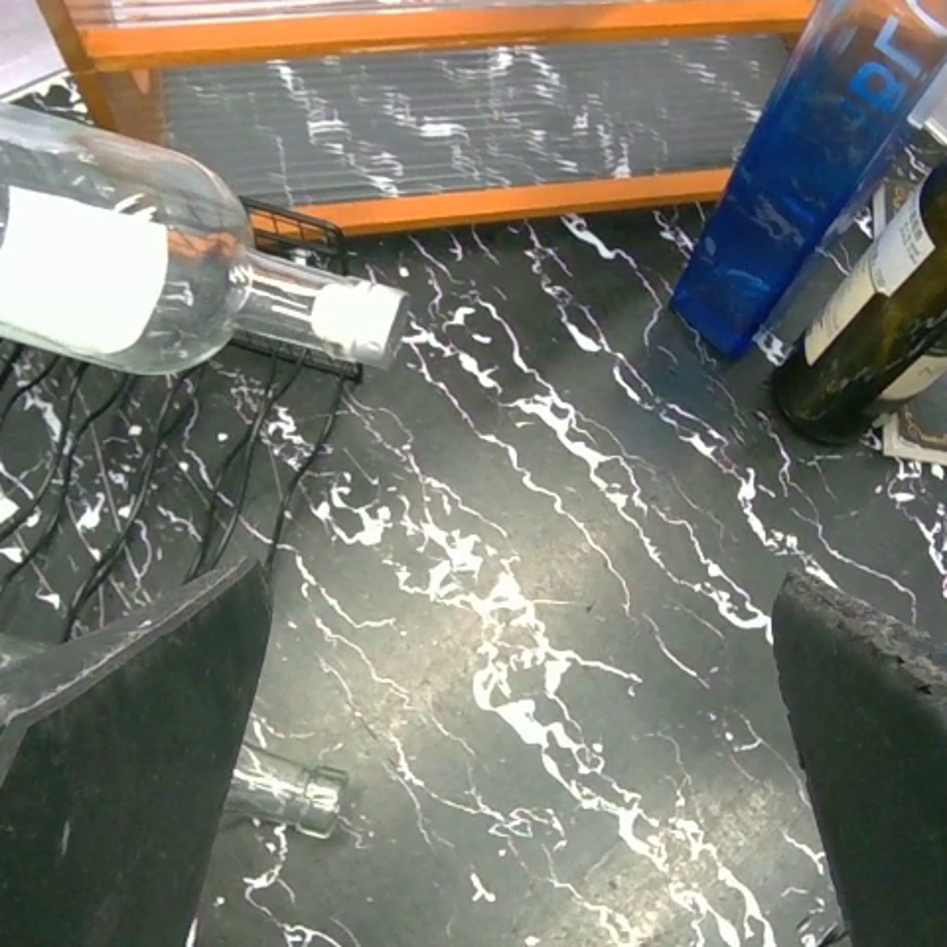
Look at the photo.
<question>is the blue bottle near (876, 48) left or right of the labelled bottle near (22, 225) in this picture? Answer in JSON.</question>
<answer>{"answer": "right"}</answer>
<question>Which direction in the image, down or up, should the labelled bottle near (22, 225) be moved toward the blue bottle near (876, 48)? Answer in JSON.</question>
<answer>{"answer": "up"}</answer>
